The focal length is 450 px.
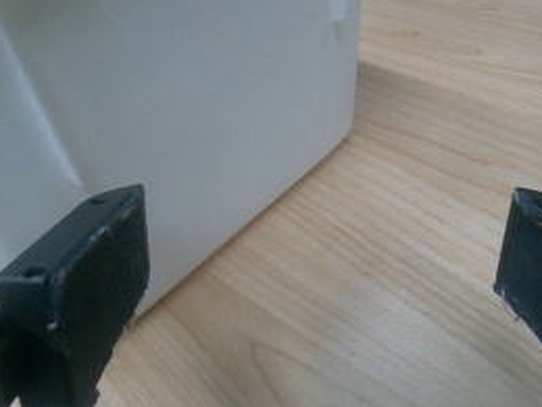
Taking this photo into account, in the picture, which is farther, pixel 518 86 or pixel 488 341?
pixel 518 86

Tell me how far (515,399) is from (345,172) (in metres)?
0.11

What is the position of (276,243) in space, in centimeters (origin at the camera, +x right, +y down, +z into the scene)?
(0.2, 1.5, 17.6)

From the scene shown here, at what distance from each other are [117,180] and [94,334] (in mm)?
54

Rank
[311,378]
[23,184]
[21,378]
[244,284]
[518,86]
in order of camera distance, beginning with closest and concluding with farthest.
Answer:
[21,378] → [23,184] → [311,378] → [244,284] → [518,86]

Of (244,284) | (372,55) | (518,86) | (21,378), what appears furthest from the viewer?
(372,55)

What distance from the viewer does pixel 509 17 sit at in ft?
0.97

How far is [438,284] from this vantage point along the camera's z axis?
0.513 ft

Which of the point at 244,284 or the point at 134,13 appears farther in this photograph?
the point at 244,284

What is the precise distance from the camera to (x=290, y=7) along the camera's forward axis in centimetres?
13.6

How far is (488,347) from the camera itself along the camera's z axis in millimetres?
139

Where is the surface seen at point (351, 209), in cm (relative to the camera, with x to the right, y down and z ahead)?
(3.3, 0.2, 18.5)

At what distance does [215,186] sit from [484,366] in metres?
0.10

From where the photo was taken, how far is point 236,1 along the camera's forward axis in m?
0.12

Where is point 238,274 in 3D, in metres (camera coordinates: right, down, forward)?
(-0.012, 0.026, 0.167)

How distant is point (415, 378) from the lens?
13.4cm

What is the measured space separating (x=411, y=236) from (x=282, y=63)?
0.265ft

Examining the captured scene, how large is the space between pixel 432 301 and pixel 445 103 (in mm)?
122

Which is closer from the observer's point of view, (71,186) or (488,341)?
(71,186)

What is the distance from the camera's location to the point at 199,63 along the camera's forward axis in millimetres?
119

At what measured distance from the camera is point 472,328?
0.471ft

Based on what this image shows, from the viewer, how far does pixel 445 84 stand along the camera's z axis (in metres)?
0.24

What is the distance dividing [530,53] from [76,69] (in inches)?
10.28
